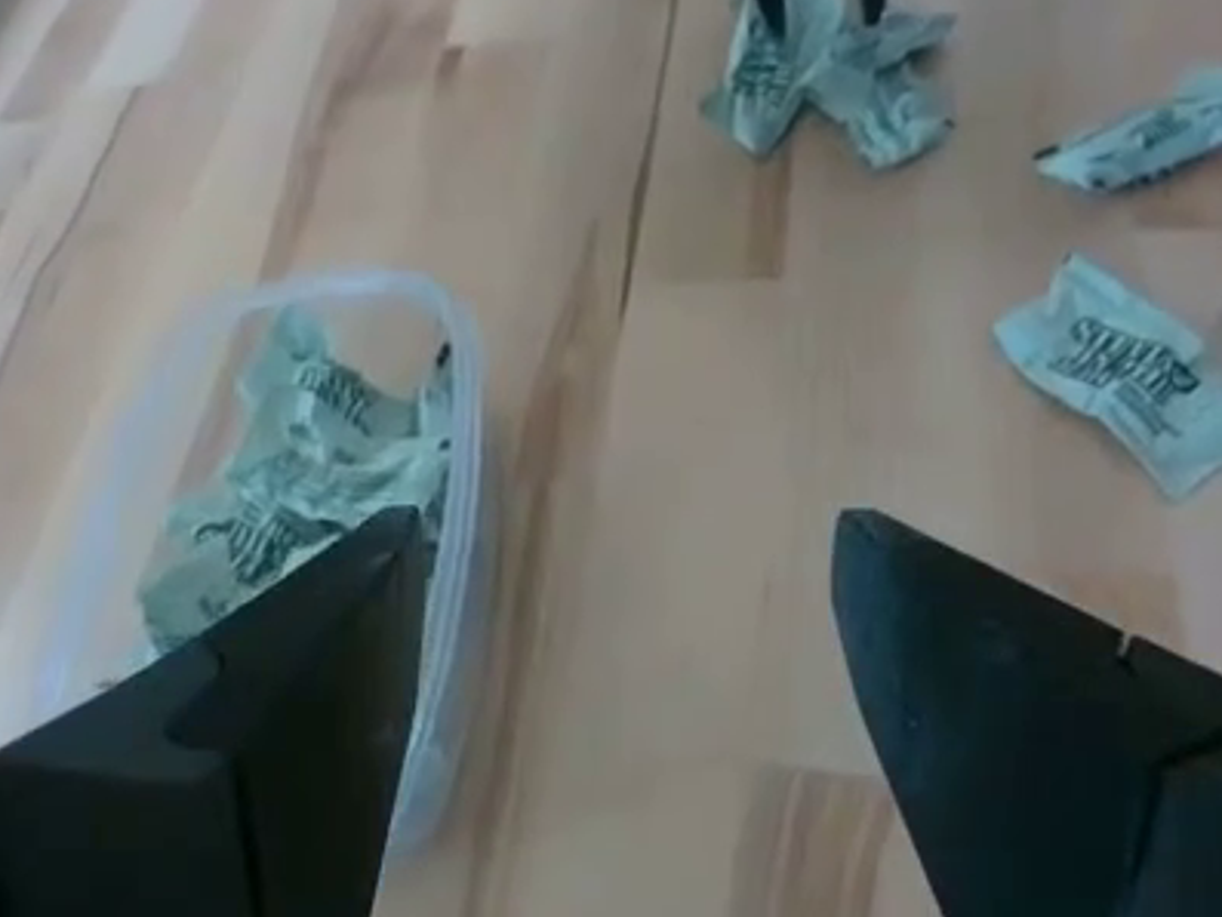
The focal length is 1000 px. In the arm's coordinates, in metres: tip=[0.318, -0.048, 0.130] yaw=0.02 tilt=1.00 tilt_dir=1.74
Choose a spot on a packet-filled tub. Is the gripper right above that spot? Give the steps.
Packet-filled tub: at (309, 395)
Where the gripper would land: (727, 816)
Error right in the picture ~ -0.089 m
Error up in the picture ~ 0.092 m
Picture right, in the arm's axes = (cos(yaw), sin(yaw)) = (cos(0.02), sin(0.02)) = (1.000, 0.020)
Picture up, in the arm's axes = (-sin(yaw), cos(yaw)) = (-0.020, 1.000)
Move = error right * picture right + error up * picture up = -0.089 * (1.000, 0.020) + 0.092 * (-0.020, 1.000) = (-0.091, 0.090) m
Goal = tip + move = (0.318, -0.048) + (-0.091, 0.090) = (0.227, 0.042) m
Distance to move = sqrt((-0.091)**2 + 0.090**2) = 0.128 m
Lined up (within 0.02 m)? 0.128 >= 0.02, so no
